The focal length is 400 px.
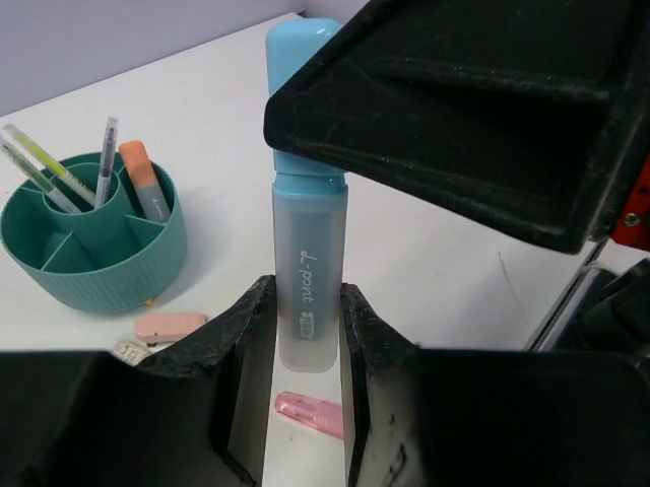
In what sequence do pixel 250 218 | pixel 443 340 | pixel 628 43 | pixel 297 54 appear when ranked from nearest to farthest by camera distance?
pixel 628 43, pixel 297 54, pixel 443 340, pixel 250 218

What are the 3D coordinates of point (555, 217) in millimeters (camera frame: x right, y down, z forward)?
(40, -5, 69)

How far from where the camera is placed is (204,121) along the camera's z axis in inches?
23.16

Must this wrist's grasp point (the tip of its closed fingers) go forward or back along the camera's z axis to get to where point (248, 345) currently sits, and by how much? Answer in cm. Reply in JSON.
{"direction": "back", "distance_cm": 6.0}

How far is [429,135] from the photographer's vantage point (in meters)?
0.086

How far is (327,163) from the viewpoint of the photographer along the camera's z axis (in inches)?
4.03

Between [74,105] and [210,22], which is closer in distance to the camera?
[74,105]

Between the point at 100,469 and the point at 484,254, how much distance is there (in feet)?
1.661

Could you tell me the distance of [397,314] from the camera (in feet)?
1.423

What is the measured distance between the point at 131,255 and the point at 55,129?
297 millimetres

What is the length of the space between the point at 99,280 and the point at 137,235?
6.2cm

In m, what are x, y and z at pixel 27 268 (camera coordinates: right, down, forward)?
(-0.240, 0.017, 0.318)

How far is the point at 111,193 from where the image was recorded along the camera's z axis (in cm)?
37.2

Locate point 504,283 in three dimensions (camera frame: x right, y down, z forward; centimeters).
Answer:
(21.2, 4.3, 47.1)

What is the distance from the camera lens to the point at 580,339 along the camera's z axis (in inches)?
16.41

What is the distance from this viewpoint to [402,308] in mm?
438

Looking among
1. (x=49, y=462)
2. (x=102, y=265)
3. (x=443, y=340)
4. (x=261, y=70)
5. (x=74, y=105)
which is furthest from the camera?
(x=261, y=70)

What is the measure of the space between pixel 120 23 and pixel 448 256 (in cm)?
58.7

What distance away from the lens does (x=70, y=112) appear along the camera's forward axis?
572 millimetres

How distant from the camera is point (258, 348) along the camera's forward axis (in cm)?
10.3

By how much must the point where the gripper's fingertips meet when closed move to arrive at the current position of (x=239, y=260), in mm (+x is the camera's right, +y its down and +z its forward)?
(-91, -2, 303)

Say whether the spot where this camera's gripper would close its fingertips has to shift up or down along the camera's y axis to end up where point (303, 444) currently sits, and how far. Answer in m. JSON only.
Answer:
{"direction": "down", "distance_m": 0.158}

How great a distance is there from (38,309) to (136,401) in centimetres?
44.2

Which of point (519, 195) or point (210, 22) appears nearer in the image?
point (519, 195)

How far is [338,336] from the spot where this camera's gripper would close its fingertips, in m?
0.020

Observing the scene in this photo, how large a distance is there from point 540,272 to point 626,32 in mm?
480

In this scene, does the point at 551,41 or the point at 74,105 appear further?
the point at 74,105
